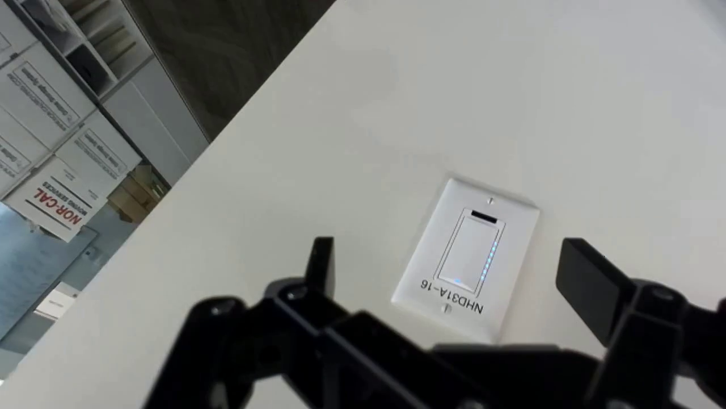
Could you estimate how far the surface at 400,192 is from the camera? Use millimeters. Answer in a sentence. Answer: The depth is 354 mm.
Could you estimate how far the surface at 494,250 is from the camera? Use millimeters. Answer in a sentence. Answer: The depth is 315 mm.
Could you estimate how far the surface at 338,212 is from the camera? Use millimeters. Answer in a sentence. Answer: The depth is 351 mm.
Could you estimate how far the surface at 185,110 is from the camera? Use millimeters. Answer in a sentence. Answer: The depth is 2606 mm.
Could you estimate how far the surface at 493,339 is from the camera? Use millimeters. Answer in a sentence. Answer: The depth is 284 mm.
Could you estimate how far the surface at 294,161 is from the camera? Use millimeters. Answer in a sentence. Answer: The depth is 381 mm.
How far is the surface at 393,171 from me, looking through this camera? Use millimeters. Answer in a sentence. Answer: Its depth is about 366 mm.
